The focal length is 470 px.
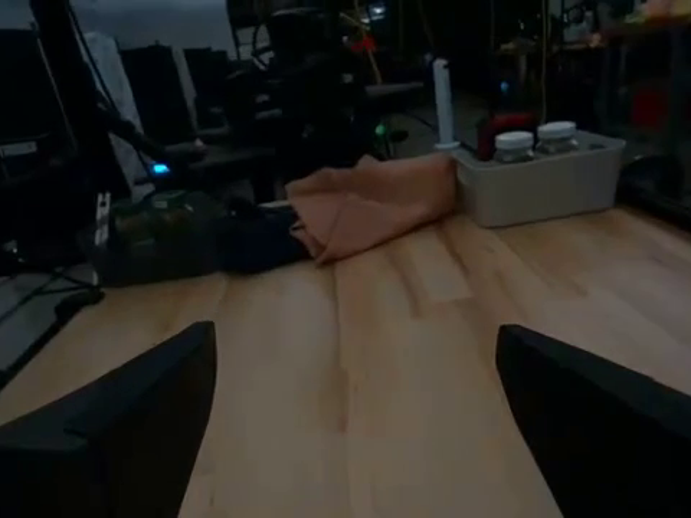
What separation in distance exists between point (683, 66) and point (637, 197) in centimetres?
274.6

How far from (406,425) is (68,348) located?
387 mm

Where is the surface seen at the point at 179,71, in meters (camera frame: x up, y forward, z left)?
(1.884, 4.580, 1.668)

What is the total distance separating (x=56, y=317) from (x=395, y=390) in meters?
0.46

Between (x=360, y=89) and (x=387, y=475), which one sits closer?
(x=387, y=475)

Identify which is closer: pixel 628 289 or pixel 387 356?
pixel 387 356

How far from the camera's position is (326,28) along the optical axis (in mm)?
593

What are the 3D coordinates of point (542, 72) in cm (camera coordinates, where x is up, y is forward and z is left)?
(173.9, 443.0, -182.6)

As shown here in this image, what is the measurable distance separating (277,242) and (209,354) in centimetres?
54.3

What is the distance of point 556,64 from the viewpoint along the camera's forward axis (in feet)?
14.06

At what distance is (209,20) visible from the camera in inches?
177.70

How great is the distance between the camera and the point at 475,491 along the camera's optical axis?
0.27 meters

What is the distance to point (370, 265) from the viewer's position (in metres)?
0.57

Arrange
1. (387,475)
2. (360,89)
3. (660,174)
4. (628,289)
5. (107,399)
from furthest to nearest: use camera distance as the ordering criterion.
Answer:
(660,174)
(360,89)
(628,289)
(387,475)
(107,399)

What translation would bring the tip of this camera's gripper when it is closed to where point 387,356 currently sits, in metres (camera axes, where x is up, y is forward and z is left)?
(-0.063, 0.287, -0.031)

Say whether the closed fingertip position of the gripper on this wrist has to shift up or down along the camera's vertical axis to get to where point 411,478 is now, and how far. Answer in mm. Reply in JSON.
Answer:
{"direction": "down", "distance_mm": 112}

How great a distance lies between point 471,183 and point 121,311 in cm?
47.6

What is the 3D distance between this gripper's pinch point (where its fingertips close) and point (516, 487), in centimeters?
21.0

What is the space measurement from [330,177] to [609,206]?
37.6 cm

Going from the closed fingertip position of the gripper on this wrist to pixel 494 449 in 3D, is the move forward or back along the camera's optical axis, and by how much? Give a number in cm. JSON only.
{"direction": "forward", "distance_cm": 18.1}

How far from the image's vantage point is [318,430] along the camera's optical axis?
1.072ft

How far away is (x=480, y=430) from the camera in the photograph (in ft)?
1.00

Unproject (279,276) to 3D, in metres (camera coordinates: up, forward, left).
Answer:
(-0.023, 0.582, 0.083)

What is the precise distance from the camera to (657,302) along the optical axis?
410 millimetres

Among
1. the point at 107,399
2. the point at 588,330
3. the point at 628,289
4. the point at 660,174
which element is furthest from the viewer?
the point at 660,174

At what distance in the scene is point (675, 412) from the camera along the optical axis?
6.6 centimetres

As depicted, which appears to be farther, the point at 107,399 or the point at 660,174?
the point at 660,174
